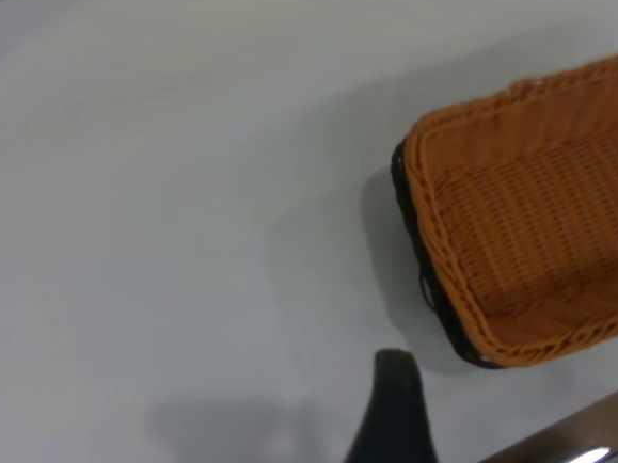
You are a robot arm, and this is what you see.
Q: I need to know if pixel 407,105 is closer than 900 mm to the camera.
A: Yes
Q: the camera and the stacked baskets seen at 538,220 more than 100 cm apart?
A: No
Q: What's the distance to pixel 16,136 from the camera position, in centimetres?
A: 62.0 cm from the camera.
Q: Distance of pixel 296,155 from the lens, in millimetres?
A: Around 636 mm.
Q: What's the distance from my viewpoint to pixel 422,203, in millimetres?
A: I'd estimate 484 mm.
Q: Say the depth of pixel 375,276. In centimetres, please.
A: 61.3 cm or so.
